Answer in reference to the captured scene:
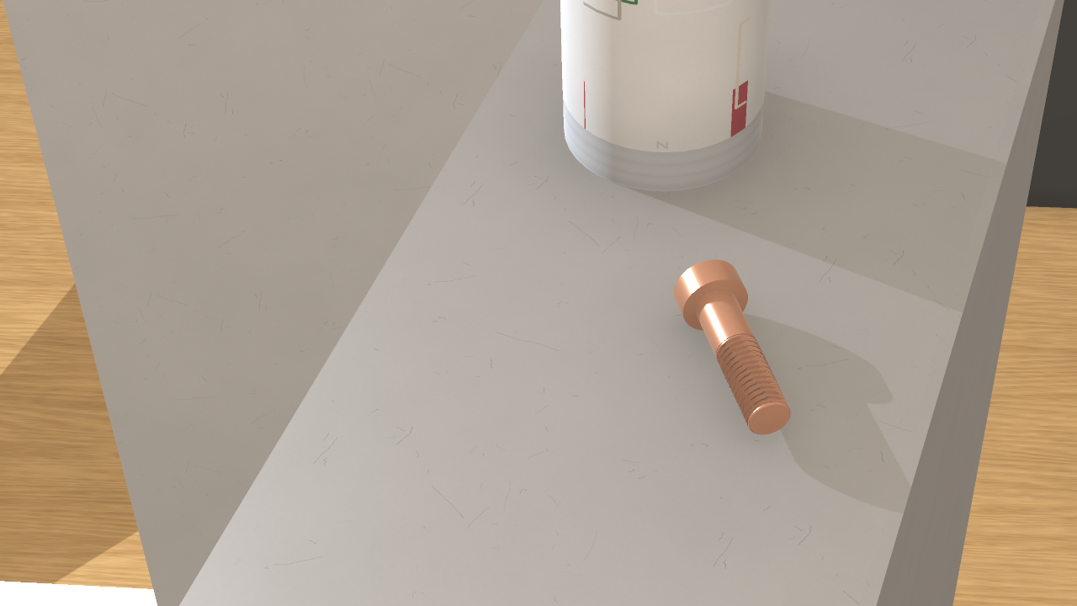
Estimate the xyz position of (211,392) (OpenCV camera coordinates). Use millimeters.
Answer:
(-146, 40, 900)

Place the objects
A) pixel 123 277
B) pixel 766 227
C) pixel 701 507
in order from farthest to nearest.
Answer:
pixel 123 277 > pixel 766 227 > pixel 701 507

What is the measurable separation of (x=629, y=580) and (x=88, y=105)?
380 millimetres

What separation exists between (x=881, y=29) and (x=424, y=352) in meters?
0.202

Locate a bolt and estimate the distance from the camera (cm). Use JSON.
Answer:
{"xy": [732, 341], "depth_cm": 53.2}

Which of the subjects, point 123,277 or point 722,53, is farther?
point 123,277

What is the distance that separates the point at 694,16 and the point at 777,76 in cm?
8.8

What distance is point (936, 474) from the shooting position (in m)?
0.602

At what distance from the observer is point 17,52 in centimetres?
76.3

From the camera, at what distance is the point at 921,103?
0.625m

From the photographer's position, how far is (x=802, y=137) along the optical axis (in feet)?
2.017

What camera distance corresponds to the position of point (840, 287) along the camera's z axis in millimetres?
567

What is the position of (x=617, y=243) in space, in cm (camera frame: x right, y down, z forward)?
(2.3, -1.7, 58.2)

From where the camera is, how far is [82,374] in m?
2.484

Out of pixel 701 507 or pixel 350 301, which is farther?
pixel 350 301

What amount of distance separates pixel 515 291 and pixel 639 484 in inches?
3.13

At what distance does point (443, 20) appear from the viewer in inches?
30.70

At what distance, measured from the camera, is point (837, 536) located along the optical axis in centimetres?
50.2
